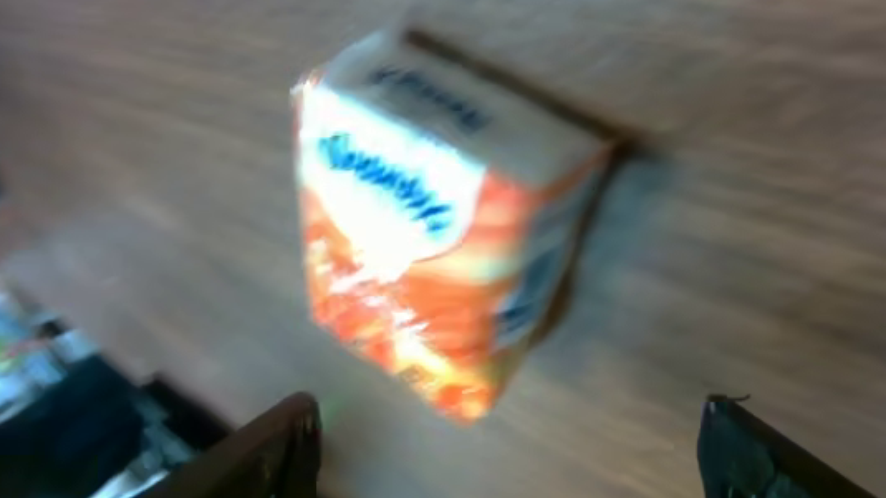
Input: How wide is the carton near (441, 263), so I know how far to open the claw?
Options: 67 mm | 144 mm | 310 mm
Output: 67 mm
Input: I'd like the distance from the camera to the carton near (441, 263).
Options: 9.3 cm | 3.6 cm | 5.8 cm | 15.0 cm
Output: 9.3 cm
